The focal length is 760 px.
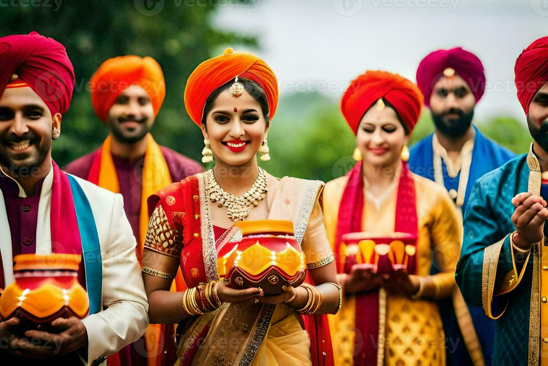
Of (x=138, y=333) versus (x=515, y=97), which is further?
(x=515, y=97)

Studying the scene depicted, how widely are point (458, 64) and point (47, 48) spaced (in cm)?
278

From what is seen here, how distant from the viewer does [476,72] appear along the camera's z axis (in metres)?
5.32

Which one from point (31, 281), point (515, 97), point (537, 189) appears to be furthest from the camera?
point (515, 97)

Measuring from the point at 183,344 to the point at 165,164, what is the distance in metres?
1.48

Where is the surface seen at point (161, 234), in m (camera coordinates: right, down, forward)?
(-0.63, 0.29, 4.25)

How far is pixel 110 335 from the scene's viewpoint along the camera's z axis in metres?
3.96

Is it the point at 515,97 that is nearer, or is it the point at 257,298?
the point at 257,298

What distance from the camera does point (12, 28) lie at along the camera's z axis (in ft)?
18.0

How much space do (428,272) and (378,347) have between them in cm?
60

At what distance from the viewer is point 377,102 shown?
201 inches

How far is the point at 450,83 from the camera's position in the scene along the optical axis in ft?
17.3

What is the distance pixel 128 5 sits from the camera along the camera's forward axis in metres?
5.51

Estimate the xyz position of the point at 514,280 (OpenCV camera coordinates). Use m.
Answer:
(1.38, 0.56, 4.36)

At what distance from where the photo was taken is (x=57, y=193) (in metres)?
4.18

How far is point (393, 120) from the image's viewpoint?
509 cm

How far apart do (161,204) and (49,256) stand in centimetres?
76

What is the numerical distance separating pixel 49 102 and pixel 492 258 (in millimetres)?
2674

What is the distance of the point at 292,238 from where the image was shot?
3.93 m

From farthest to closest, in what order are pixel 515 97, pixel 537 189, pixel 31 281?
pixel 515 97, pixel 537 189, pixel 31 281

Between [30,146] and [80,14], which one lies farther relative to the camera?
[80,14]

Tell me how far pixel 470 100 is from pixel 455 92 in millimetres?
121

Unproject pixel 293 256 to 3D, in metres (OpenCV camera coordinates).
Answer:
(0.10, 0.37, 3.79)
